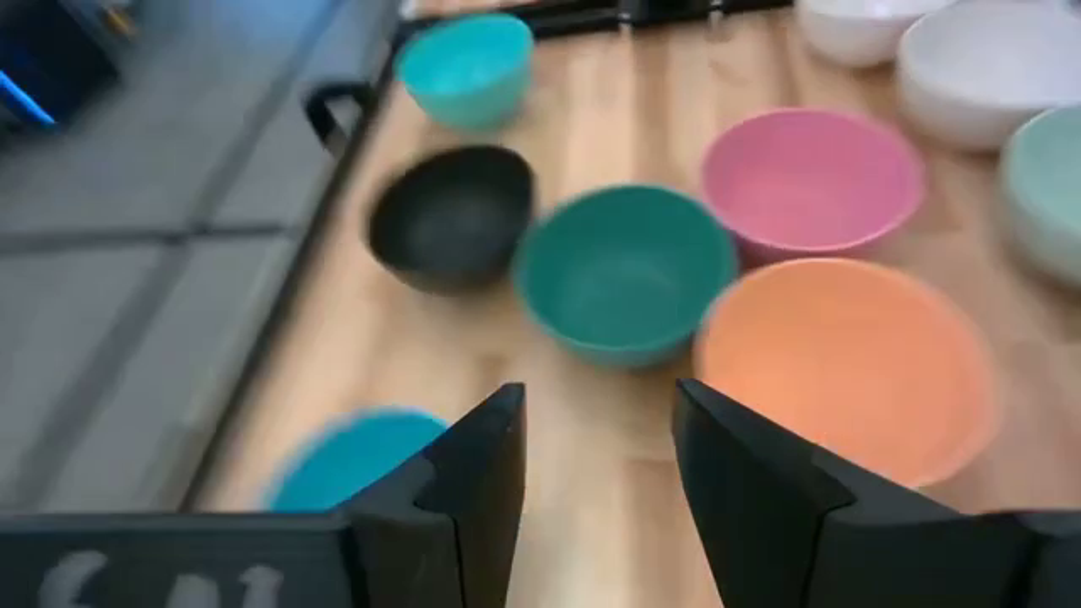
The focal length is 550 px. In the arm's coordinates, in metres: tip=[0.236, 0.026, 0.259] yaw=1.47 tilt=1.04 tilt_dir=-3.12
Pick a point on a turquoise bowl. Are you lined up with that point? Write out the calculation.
Turquoise bowl: at (625, 264)
Spot straight below the gripper: below the picture
Offset right in the picture ≈ 0.007 m
Offset up in the picture ≈ 0.260 m
Picture right, in the arm's axes = (cos(yaw), sin(yaw)) = (cos(1.47), sin(1.47)) = (0.101, 0.995)
Picture up, in the arm's axes = (-sin(yaw), cos(yaw)) = (-0.995, 0.101)
Move = offset right · picture right + offset up · picture up = 0.007 · (0.101, 0.995) + 0.260 · (-0.995, 0.101) = (-0.258, 0.033) m
New position = tip + move = (0.236, 0.026) + (-0.258, 0.033) = (-0.022, 0.059) m
Length of the move = √((-0.258)² + 0.033²) = 0.260 m
Lined up (within 0.02 m)? 0.260 ≥ 0.02, so no
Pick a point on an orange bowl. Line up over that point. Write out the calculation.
Orange bowl: at (838, 347)
Spot straight below the gripper: below the picture
Offset right in the picture ≈ 0.143 m
Offset up in the picture ≈ 0.159 m
Picture right, in the arm's axes = (cos(yaw), sin(yaw)) = (cos(1.47), sin(1.47)) = (0.101, 0.995)
Picture up, in the arm's axes = (-sin(yaw), cos(yaw)) = (-0.995, 0.101)
Move = offset right · picture right + offset up · picture up = 0.143 · (0.101, 0.995) + 0.159 · (-0.995, 0.101) = (-0.144, 0.158) m
New position = tip + move = (0.236, 0.026) + (-0.144, 0.158) = (0.092, 0.184) m
Length of the move = √((-0.144)² + 0.158²) = 0.214 m
Lined up already (within 0.02 m)? 0.214 ≥ 0.02, so no
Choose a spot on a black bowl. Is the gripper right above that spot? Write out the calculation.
Black bowl: at (448, 220)
Spot straight below the gripper: below the picture
Offset right in the picture ≈ -0.150 m
Offset up in the picture ≈ 0.332 m
Picture right, in the arm's axes = (cos(yaw), sin(yaw)) = (cos(1.47), sin(1.47)) = (0.101, 0.995)
Picture up, in the arm's axes = (-sin(yaw), cos(yaw)) = (-0.995, 0.101)
Move = offset right · picture right + offset up · picture up = -0.150 · (0.101, 0.995) + 0.332 · (-0.995, 0.101) = (-0.345, -0.116) m
New position = tip + move = (0.236, 0.026) + (-0.345, -0.116) = (-0.109, -0.090) m
Length of the move = √((-0.345)² + (-0.116)²) = 0.364 m
Lined up (within 0.02 m)? 0.364 ≥ 0.02, so no
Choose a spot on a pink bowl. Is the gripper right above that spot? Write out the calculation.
Pink bowl: at (813, 174)
Spot straight below the gripper: below the picture
Offset right in the picture ≈ 0.172 m
Offset up in the picture ≈ 0.324 m
Picture right, in the arm's axes = (cos(yaw), sin(yaw)) = (cos(1.47), sin(1.47)) = (0.101, 0.995)
Picture up, in the arm's axes = (-sin(yaw), cos(yaw)) = (-0.995, 0.101)
Move = offset right · picture right + offset up · picture up = 0.172 · (0.101, 0.995) + 0.324 · (-0.995, 0.101) = (-0.305, 0.204) m
New position = tip + move = (0.236, 0.026) + (-0.305, 0.204) = (-0.069, 0.230) m
Length of the move = √((-0.305)² + 0.204²) = 0.367 m
Lined up (within 0.02 m)? 0.367 ≥ 0.02, so no
